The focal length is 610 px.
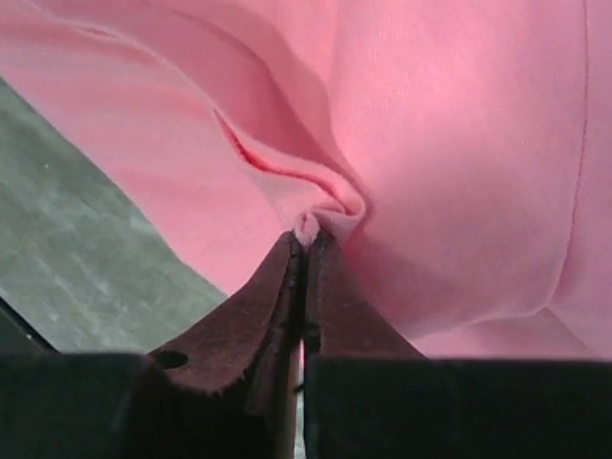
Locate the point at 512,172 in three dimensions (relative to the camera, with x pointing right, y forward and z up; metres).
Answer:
(0.048, 0.139, 0.013)

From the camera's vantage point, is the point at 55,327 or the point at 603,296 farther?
the point at 55,327

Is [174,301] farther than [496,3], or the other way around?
[174,301]

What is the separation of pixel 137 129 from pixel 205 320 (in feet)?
0.355

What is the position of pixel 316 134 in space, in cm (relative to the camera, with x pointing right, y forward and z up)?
(0.3, 15.3, 2.4)

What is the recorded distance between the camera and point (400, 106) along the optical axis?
141 millimetres

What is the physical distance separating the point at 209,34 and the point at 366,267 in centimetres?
7.3

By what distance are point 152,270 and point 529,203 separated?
0.138 m

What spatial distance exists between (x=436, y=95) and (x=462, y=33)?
1.5 cm

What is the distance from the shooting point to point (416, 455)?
1.24 inches

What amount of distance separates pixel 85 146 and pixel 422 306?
0.119 m

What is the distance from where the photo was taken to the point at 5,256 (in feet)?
0.839

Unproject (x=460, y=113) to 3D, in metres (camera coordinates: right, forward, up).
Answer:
(0.036, 0.138, 0.027)

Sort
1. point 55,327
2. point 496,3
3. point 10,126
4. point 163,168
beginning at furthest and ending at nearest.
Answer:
point 55,327 > point 10,126 > point 163,168 > point 496,3

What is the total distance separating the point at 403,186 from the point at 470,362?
0.115 m

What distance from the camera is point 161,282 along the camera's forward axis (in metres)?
0.226

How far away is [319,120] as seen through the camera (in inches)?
5.98

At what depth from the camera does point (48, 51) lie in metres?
0.181

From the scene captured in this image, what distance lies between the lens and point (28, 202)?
23.4cm

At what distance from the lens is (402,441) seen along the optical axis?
0.032m

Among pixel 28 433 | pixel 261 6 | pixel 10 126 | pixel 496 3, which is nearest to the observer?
pixel 28 433

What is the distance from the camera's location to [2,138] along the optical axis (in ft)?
0.729

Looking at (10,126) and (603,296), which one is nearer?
(603,296)
